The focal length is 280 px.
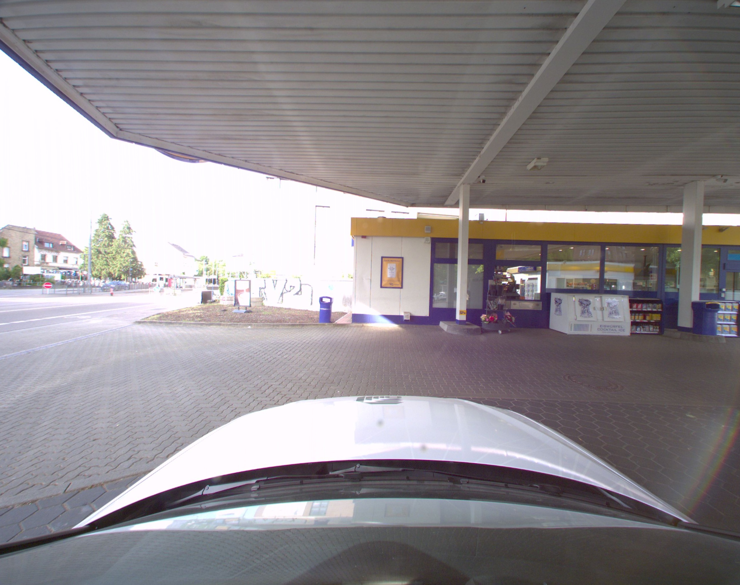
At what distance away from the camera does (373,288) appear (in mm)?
9393

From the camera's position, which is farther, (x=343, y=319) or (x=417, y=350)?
(x=343, y=319)

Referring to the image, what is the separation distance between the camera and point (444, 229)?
9223 millimetres

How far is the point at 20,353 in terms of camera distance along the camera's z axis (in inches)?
255

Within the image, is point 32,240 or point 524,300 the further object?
point 32,240

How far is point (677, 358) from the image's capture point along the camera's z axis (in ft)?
19.6

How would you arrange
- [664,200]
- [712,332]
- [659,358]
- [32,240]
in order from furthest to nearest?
1. [32,240]
2. [664,200]
3. [712,332]
4. [659,358]

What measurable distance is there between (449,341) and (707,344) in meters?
6.88

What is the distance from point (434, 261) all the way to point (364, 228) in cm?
262

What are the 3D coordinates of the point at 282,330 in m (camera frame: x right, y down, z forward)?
(-2.97, 1.25, 8.89)

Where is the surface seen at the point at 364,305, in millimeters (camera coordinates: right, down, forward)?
(-367, 493, 9408)

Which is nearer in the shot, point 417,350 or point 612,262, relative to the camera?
point 417,350

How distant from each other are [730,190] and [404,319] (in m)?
11.2

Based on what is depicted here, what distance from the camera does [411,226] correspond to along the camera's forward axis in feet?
30.3

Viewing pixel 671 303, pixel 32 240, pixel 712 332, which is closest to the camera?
pixel 712 332

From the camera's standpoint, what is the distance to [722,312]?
339 inches

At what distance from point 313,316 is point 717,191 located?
14.6 m

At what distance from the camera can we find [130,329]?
996 cm

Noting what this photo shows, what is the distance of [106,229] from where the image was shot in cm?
6372

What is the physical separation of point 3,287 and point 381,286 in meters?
52.5

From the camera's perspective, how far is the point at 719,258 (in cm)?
901

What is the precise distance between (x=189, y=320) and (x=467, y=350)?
10.3m

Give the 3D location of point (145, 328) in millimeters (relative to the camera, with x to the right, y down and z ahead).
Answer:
(-8422, 1359, 10147)
